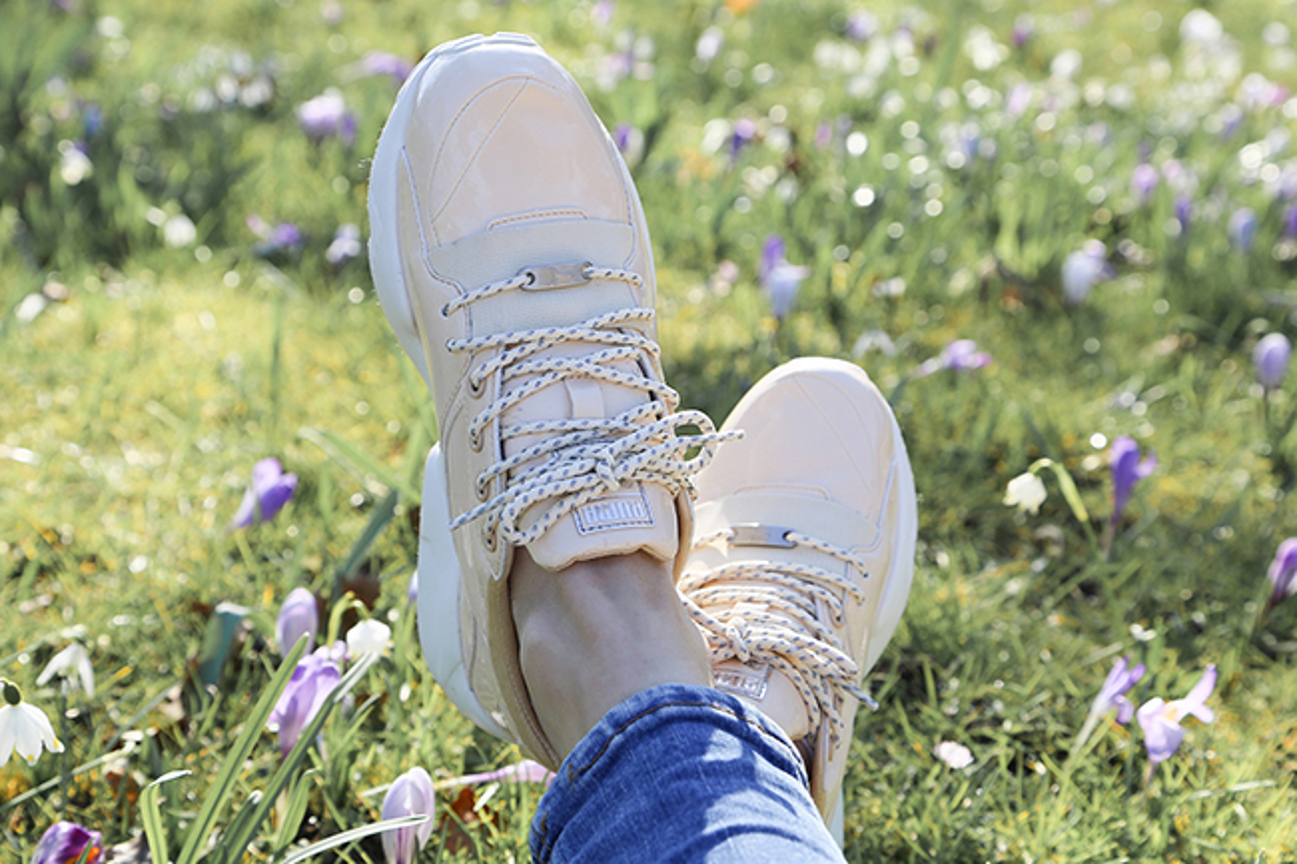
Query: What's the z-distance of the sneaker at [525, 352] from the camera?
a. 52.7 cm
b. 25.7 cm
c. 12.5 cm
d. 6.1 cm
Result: a
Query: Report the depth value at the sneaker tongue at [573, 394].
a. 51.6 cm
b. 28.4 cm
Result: a
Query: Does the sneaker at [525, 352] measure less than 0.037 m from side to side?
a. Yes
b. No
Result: b
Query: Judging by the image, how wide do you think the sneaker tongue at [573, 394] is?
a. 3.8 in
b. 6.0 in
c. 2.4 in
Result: c
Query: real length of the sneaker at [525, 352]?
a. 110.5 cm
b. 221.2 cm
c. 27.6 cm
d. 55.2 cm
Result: c
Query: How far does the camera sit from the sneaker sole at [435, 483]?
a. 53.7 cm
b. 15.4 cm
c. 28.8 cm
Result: a
